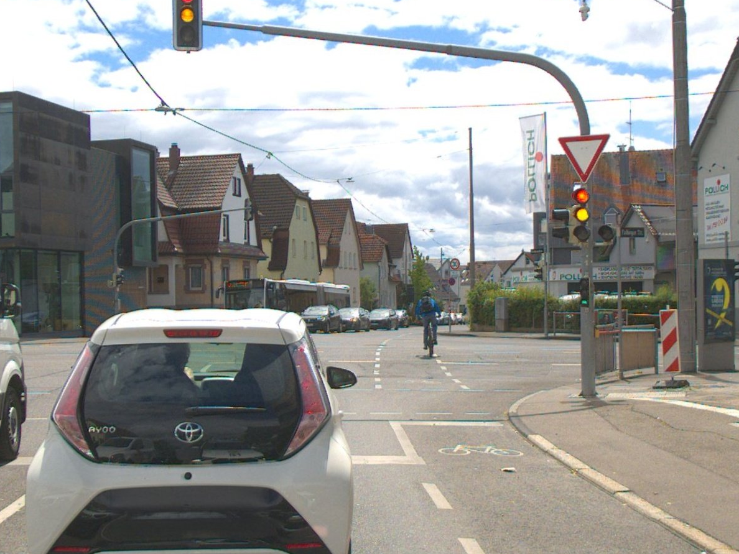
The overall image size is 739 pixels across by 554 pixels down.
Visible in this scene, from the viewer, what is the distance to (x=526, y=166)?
2141 inches

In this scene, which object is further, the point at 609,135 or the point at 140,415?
the point at 609,135

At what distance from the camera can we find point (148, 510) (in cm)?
486

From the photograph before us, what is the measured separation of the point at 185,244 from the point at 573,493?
5525cm

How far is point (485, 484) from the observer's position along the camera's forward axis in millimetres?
8726

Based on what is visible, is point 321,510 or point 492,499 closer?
point 321,510

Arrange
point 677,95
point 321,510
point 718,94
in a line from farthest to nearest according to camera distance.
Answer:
point 718,94 > point 677,95 > point 321,510

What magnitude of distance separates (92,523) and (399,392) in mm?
12971

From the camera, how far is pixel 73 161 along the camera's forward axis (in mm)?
45421

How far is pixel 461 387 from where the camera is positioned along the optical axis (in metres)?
18.9

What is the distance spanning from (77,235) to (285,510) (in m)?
43.3

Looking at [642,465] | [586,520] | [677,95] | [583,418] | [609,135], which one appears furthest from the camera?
[677,95]

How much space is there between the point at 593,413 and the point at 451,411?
2091mm

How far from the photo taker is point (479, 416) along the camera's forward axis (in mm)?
14125

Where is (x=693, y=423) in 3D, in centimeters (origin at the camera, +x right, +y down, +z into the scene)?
(380, 163, 1186)

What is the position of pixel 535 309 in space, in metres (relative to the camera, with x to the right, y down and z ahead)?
(7.71, 1.44, 46.84)

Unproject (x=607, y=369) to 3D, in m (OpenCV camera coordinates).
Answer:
(4.76, 1.77, 20.20)

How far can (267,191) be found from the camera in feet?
258

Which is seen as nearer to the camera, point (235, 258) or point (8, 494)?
point (8, 494)

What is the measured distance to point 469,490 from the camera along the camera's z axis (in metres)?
8.38

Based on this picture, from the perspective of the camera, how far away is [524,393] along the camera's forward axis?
57.6 ft

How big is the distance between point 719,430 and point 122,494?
27.2 feet

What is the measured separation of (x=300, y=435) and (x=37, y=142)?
133ft
